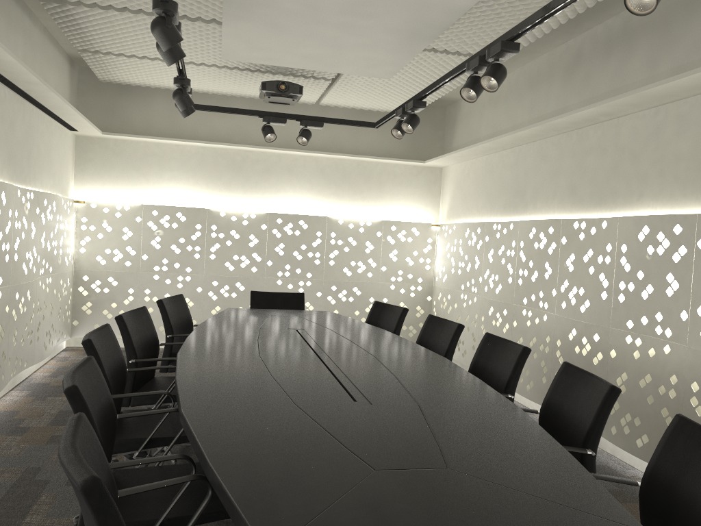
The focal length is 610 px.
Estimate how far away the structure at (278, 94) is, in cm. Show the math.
Opposite edges: (259, 90), (302, 94)
True span ~ 34.5 cm
Apparent span = sqrt((302 - 259)**2 + (94 - 90)**2) = 43 px
Depth = focal length * true span / apparent span = 610 * 34.5 / 43 = 489.4 cm
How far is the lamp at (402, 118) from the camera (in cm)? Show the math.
Opposite edges: (413, 113), (395, 138)
True span ~ 20.5 cm
Apparent span = sqrt((413 - 395)**2 + (138 - 113)**2) = 31 px
Depth = focal length * true span / apparent span = 610 * 20.5 / 31 = 403.4 cm
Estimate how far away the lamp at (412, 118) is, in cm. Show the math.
Opposite edges: (420, 99), (406, 133)
True span ~ 22.9 cm
Apparent span = sqrt((420 - 406)**2 + (133 - 99)**2) = 37 px
Depth = focal length * true span / apparent span = 610 * 22.9 / 37 = 377.5 cm
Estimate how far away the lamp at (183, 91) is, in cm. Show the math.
Opposite edges: (179, 70), (186, 116)
True span ~ 27.5 cm
Apparent span = sqrt((186 - 179)**2 + (116 - 70)**2) = 47 px
Depth = focal length * true span / apparent span = 610 * 27.5 / 47 = 356.9 cm
